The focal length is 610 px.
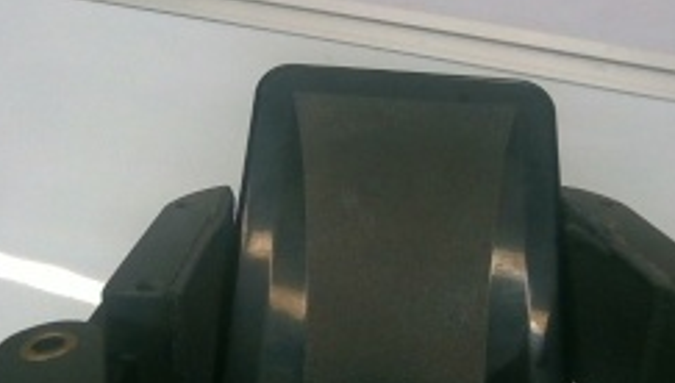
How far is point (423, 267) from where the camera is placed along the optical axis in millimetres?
83

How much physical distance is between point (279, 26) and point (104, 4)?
0.209 ft

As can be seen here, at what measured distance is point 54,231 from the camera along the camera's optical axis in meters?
0.174

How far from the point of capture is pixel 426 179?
0.293 ft

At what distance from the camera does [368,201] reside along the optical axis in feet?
0.288

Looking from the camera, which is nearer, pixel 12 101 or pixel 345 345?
pixel 345 345

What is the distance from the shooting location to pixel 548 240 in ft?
0.282

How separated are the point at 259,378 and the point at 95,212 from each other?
0.386 ft

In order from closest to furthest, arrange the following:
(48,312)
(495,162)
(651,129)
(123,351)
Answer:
(123,351)
(495,162)
(48,312)
(651,129)

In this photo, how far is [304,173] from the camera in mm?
91

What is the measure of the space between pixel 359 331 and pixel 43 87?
16.5cm

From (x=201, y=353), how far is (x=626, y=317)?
0.054 m

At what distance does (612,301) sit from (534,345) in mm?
11

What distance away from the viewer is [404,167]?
0.297 ft

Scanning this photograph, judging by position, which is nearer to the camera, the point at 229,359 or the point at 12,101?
the point at 229,359

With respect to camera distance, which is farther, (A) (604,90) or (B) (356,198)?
(A) (604,90)

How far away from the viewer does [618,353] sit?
0.075m

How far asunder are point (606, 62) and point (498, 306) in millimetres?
143

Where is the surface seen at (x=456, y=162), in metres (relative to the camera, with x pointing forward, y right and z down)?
(0.091, 0.018, -0.004)

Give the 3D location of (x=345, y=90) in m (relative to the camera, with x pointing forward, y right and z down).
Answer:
(0.097, 0.001, -0.016)

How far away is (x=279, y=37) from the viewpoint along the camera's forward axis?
0.681ft

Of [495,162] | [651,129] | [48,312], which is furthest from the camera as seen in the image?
[651,129]

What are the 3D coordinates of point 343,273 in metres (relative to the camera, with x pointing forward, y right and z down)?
(0.083, 0.001, 0.011)
